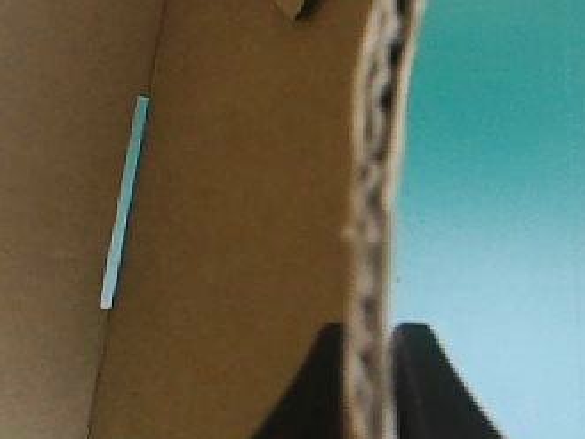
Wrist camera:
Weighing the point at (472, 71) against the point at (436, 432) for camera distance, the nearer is the point at (436, 432).
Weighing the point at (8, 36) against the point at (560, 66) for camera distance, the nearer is the point at (8, 36).
